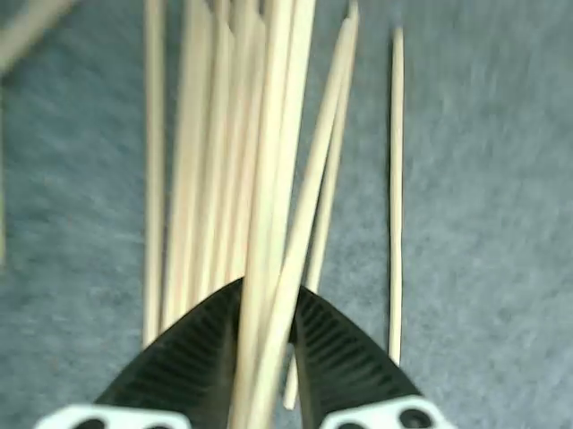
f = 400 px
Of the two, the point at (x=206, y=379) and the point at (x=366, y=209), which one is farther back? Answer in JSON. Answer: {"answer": "point at (x=366, y=209)"}
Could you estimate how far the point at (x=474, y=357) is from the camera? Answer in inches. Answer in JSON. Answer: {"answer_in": 9.0}
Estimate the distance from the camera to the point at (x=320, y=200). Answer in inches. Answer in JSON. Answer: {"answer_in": 8.5}
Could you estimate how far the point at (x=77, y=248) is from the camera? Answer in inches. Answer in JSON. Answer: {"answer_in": 7.9}
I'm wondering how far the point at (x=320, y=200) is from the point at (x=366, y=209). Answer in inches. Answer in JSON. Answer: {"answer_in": 1.0}
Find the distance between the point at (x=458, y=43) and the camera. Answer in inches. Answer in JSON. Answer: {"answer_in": 8.7}
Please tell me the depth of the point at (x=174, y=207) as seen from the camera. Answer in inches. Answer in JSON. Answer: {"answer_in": 8.0}
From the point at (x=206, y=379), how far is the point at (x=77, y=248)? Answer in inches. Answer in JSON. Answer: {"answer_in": 5.8}
